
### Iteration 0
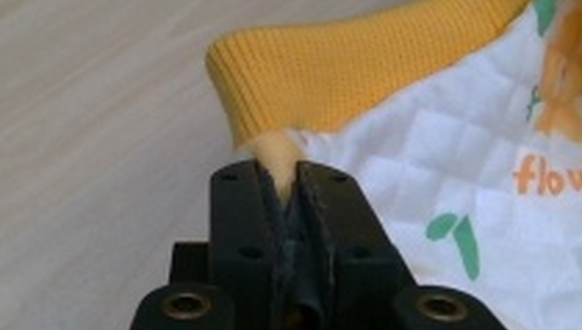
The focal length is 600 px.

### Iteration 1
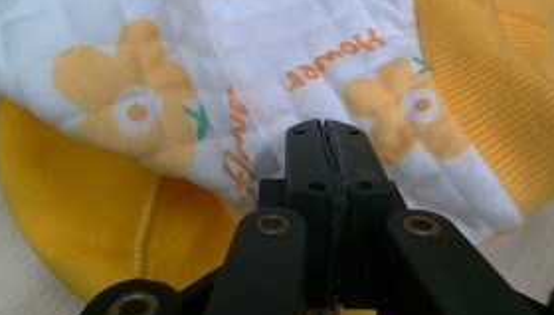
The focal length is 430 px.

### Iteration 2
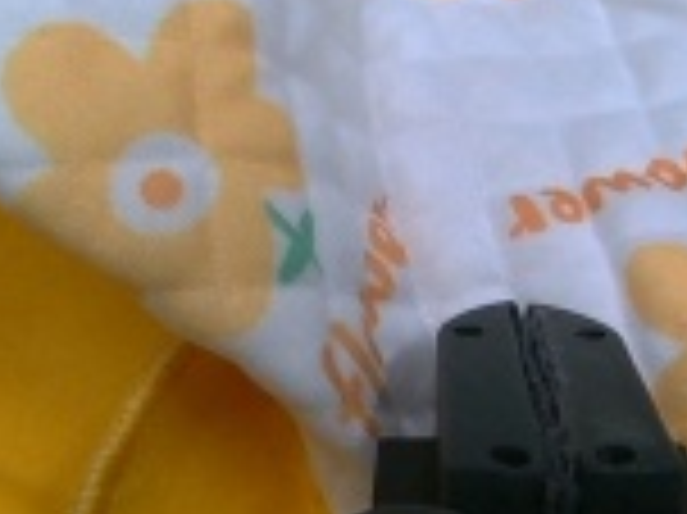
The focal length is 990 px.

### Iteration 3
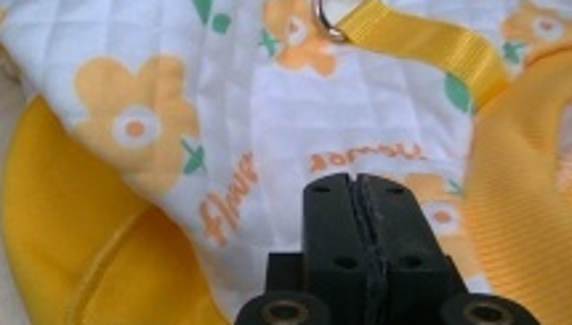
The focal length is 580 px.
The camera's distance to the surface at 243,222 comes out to 4.3 in.
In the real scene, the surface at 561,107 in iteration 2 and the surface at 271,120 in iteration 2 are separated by 1.4 in, point to point.
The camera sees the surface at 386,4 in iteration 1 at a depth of 4.2 in.
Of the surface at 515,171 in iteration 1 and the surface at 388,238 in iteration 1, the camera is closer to the surface at 388,238 in iteration 1.
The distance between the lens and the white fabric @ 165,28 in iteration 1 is 3.4 in.
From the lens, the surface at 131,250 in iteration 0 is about 7.9 in away.
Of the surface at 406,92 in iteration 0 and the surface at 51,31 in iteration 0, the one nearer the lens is the surface at 406,92 in iteration 0.
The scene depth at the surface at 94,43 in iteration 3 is 4.4 in.
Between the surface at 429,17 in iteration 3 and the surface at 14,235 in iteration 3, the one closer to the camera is the surface at 14,235 in iteration 3.
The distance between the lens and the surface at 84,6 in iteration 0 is 9.9 in.
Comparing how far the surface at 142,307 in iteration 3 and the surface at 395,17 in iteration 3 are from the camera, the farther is the surface at 395,17 in iteration 3.
